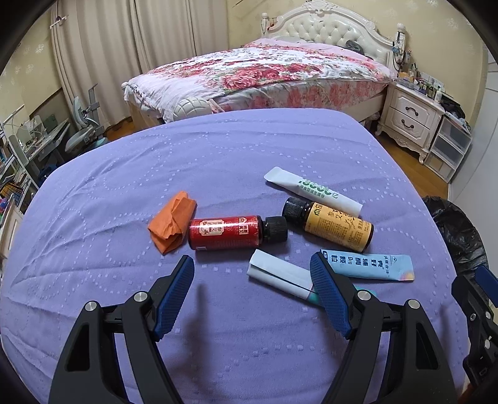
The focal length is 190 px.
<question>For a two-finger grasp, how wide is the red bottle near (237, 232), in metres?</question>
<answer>About 0.022 metres</answer>
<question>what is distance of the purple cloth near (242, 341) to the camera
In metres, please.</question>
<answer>About 0.099 metres</answer>
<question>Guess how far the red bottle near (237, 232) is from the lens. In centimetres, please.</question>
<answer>About 12.9 centimetres</answer>
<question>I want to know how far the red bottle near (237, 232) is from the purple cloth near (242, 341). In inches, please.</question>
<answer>About 2.9 inches</answer>
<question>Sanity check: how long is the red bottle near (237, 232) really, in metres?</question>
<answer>About 0.069 metres</answer>
